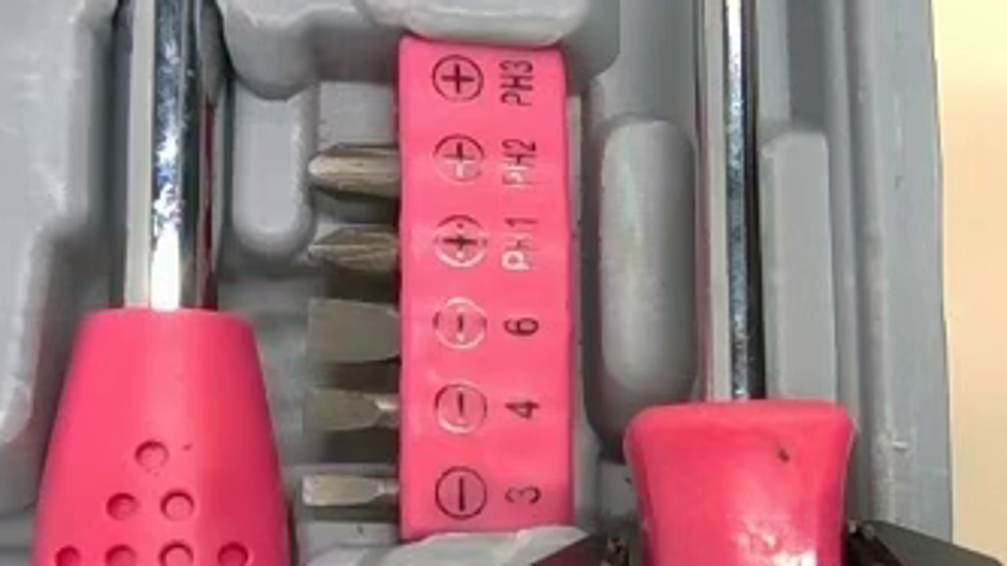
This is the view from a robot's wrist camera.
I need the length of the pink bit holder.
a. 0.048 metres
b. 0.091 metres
a
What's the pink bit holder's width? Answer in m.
0.017 metres
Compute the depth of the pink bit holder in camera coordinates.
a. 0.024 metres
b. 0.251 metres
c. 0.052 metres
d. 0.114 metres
d
